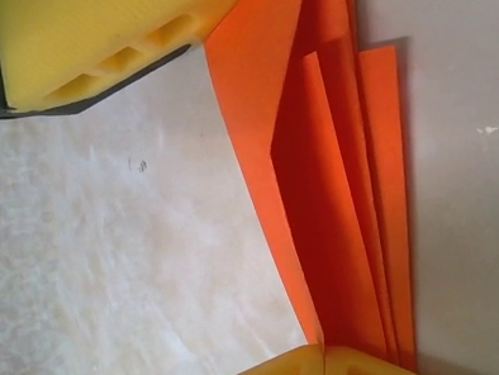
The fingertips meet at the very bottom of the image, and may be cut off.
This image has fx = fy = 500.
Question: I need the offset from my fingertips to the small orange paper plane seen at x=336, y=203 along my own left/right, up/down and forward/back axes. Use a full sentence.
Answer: The displacement from the fingertips to the small orange paper plane seen at x=336, y=203 in the end-effector frame is 0.1 cm right, 3.2 cm up and 0.7 cm forward.

